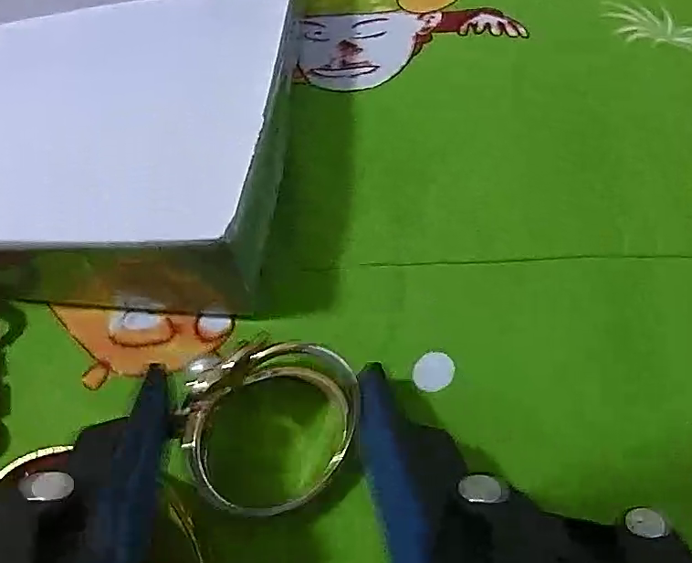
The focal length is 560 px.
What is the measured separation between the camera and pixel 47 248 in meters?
0.119

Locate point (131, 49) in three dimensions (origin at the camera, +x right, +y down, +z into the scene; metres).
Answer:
(-0.088, -0.097, 0.210)

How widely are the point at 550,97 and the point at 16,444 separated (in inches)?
7.99

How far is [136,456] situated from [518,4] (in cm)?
23.2

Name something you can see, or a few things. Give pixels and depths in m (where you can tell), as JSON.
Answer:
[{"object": "grey tray", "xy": [259, 225], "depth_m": 0.137}, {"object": "small pearl charm", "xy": [200, 371], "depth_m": 0.125}, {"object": "gold bangle", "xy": [273, 427]}, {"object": "green worktop", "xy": [576, 152], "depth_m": 0.172}]

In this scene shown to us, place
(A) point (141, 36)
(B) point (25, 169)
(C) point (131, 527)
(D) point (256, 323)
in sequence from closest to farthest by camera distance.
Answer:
1. (C) point (131, 527)
2. (D) point (256, 323)
3. (B) point (25, 169)
4. (A) point (141, 36)

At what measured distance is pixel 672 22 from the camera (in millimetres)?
218

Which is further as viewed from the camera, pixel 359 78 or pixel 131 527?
pixel 359 78

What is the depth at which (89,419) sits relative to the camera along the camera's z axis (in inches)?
5.06

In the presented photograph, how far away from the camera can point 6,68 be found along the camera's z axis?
213 millimetres

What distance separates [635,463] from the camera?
119mm

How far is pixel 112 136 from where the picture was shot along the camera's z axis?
0.181 meters

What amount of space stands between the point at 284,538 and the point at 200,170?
4.40 inches

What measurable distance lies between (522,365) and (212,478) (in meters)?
0.079

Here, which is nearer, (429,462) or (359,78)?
(429,462)

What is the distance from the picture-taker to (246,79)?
19.3 cm

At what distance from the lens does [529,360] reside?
0.443 feet

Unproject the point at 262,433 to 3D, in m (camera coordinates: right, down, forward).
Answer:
(-0.019, 0.036, 0.127)
